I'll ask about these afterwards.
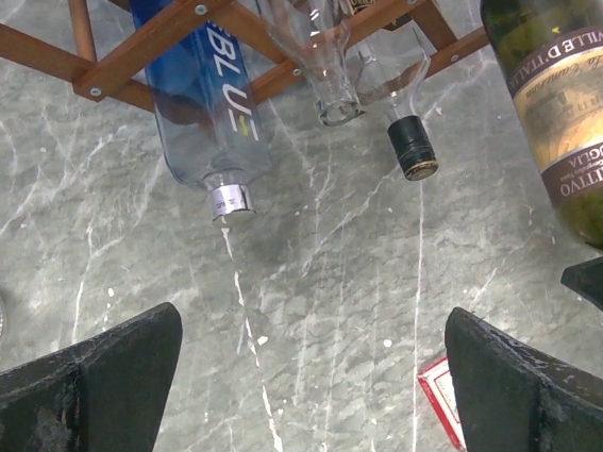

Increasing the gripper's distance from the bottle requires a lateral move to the left.
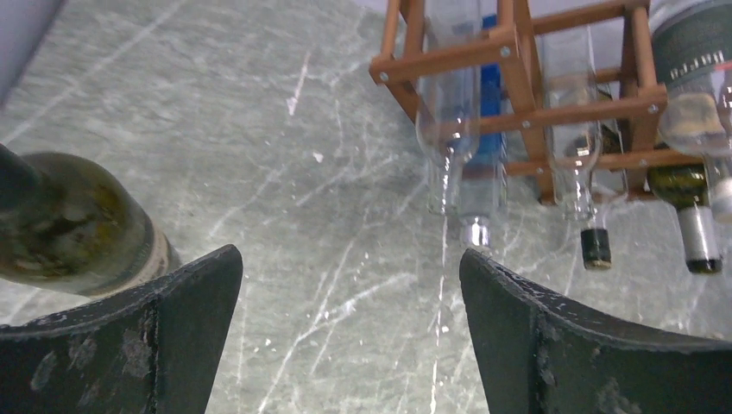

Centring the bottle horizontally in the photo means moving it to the right.
